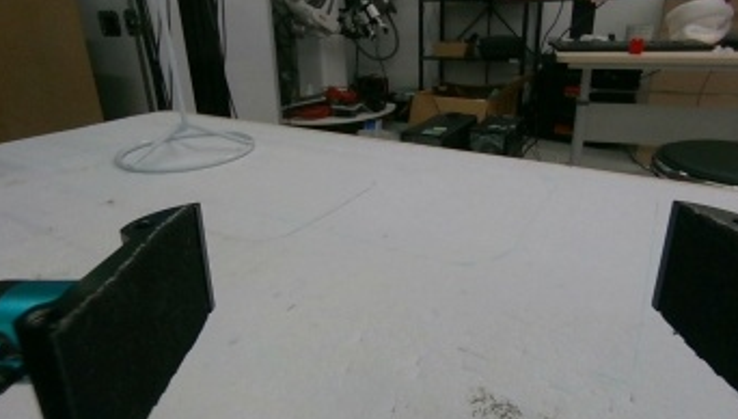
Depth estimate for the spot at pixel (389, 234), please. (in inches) 11.8
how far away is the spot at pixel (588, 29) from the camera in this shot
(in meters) 1.619
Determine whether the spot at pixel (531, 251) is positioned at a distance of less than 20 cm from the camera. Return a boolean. false
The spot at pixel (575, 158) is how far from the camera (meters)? 1.753
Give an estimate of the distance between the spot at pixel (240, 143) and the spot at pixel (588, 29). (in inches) 60.6
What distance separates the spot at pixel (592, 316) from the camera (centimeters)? 21.3
